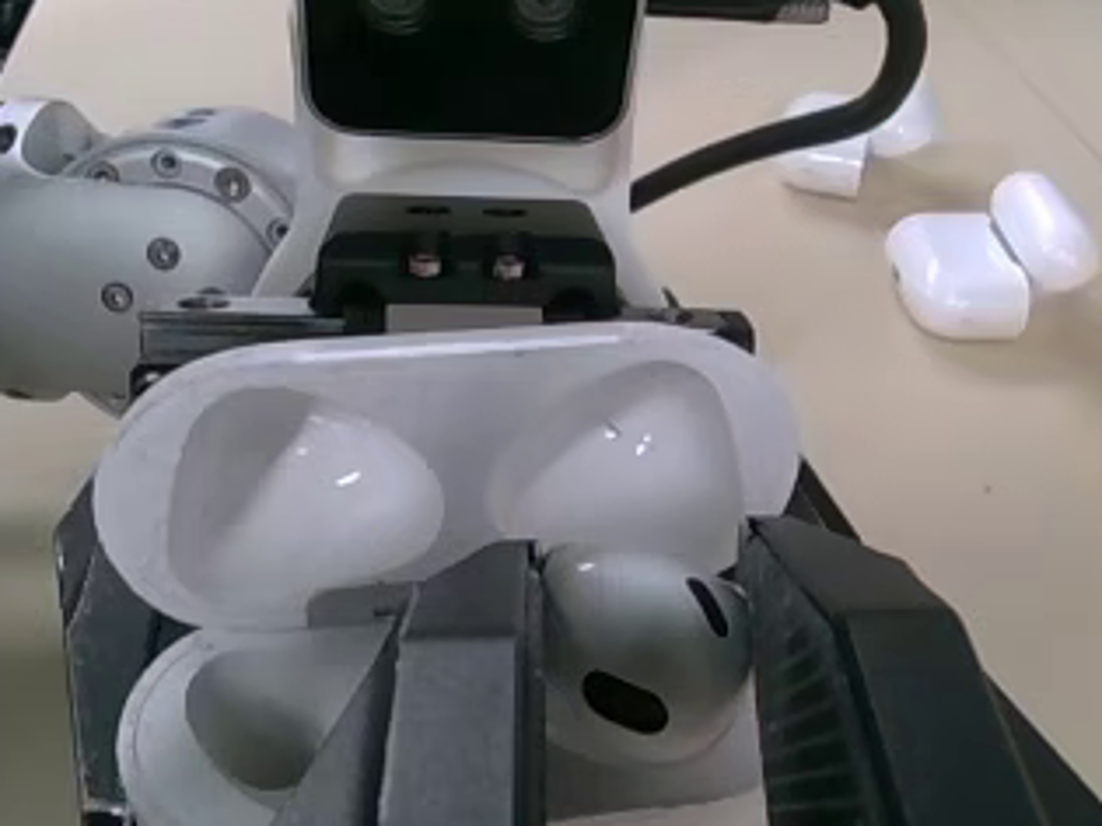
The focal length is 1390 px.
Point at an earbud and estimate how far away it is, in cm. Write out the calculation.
Location: (645, 642)
Opposite edges: (647, 554), (647, 764)
Size in pixels = 764 - 554 = 210 px
Actual size ≈ 1.6 cm
Distance = focal length * actual size / size in pixels = 1390 * 1.6 / 210 = 10.6 cm
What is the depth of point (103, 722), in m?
0.122
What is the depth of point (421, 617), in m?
0.083
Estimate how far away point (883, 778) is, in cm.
6.8
